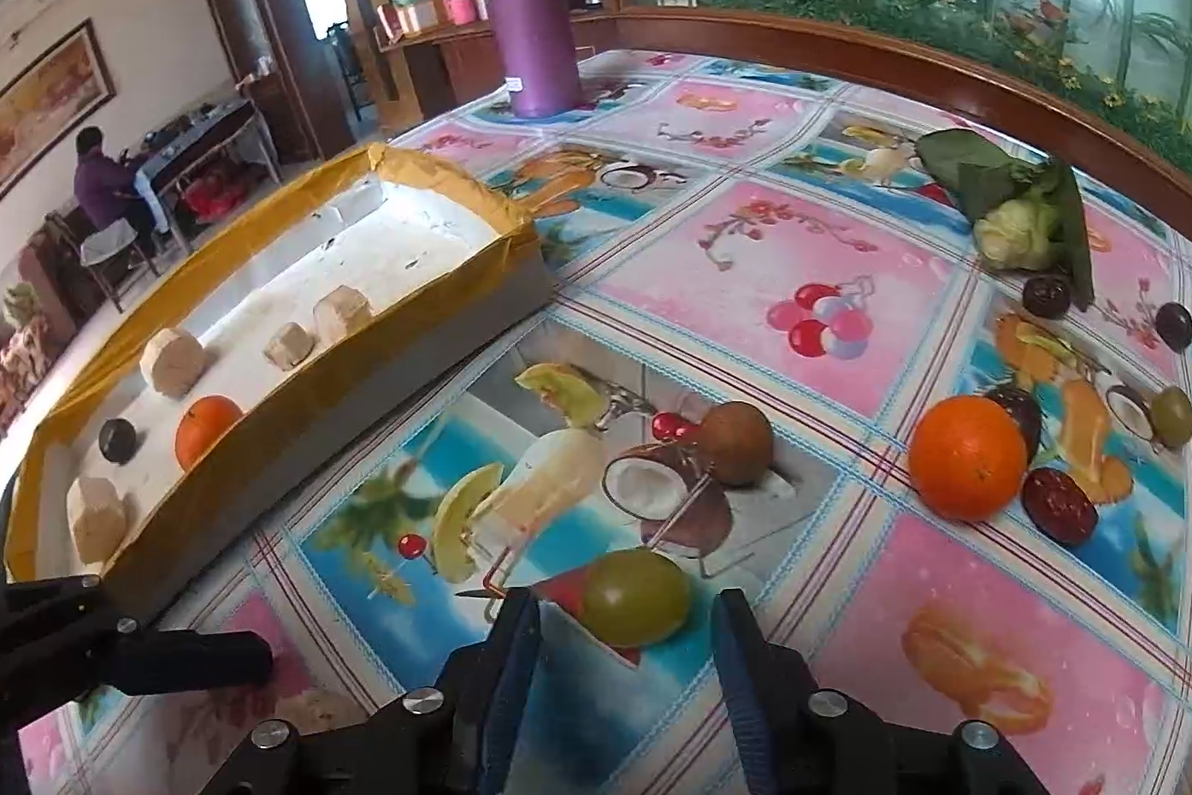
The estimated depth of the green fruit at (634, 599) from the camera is 114 millimeters.
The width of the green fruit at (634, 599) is 25 millimeters.
